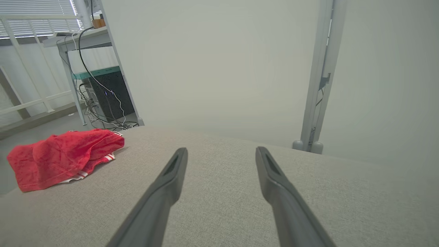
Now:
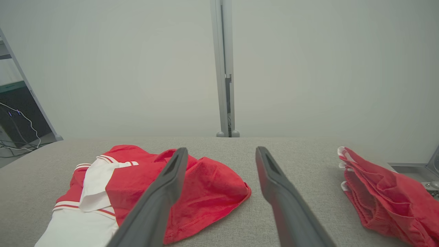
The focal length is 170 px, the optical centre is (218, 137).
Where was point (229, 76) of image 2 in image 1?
[327, 75]
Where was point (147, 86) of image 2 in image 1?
[225, 80]
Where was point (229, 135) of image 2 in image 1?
[309, 146]
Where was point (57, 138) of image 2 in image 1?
[138, 120]
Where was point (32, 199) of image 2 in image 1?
[114, 188]
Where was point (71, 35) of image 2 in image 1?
[162, 25]
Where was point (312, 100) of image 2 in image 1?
out of view
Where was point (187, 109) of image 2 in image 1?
[264, 110]
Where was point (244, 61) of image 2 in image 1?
[353, 58]
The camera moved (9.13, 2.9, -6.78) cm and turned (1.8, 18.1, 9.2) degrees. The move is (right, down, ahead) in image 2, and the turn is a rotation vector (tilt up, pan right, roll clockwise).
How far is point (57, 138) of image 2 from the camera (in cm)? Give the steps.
In image 1: (138, 120)
Lens distortion: too large to triangulate
Depth ≈ 98.0 cm
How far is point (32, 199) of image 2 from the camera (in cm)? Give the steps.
In image 1: (114, 188)
Lens distortion: too large to triangulate
Depth ≈ 32.8 cm
